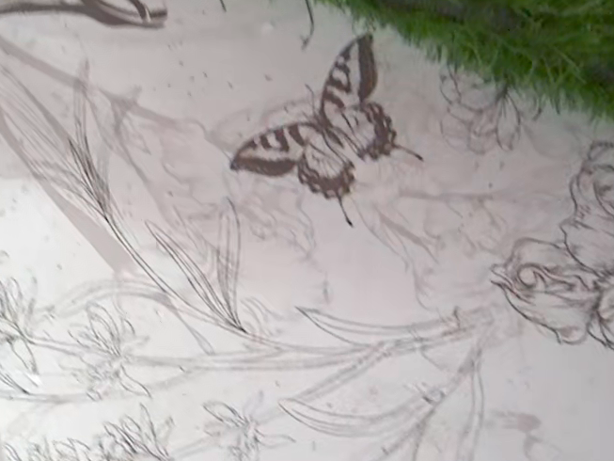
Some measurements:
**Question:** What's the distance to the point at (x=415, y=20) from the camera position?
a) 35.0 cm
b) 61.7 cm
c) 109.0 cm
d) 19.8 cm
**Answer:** a

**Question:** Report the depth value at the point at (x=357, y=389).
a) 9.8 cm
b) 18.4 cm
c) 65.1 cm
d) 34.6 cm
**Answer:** d

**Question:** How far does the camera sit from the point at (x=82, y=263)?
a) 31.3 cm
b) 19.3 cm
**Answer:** a

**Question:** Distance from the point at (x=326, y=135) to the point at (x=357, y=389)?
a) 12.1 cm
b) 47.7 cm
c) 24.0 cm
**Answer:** a

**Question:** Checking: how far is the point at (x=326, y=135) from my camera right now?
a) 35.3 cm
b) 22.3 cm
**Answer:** a

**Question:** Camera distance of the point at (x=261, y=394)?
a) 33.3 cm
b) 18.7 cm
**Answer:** a

